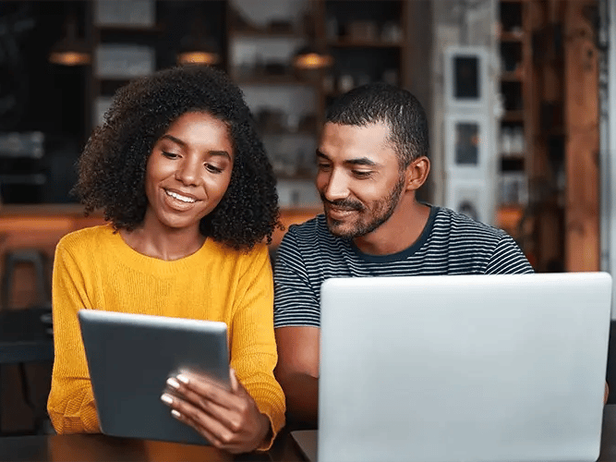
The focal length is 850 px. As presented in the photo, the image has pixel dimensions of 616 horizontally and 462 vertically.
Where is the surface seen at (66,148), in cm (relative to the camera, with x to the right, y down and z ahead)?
(-225, -77, 787)

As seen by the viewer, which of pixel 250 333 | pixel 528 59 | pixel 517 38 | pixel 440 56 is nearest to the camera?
pixel 250 333

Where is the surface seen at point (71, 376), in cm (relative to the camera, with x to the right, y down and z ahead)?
(-43, 27, 155)

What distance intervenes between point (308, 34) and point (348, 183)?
20.0ft

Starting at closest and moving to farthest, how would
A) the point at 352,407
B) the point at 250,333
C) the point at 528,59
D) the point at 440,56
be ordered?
the point at 352,407 → the point at 250,333 → the point at 440,56 → the point at 528,59

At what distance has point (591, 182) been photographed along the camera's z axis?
5036 millimetres

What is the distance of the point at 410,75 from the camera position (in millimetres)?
5570

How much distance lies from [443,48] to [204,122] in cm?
375

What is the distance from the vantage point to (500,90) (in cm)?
772

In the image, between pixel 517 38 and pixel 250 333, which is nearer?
pixel 250 333

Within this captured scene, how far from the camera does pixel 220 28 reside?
7820 mm

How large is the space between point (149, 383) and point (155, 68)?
698cm

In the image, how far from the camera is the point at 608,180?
137 inches

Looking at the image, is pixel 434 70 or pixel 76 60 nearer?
pixel 434 70

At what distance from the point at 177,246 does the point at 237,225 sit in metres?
0.13

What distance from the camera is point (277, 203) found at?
193 cm

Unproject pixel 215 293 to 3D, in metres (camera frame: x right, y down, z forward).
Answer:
(-0.19, 0.13, 1.72)

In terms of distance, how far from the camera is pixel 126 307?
1.69 meters

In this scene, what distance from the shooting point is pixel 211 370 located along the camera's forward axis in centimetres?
116

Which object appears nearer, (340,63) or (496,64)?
(496,64)

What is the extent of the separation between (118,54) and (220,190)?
6373mm

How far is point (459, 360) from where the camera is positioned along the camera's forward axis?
3.65ft

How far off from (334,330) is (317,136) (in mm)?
6342
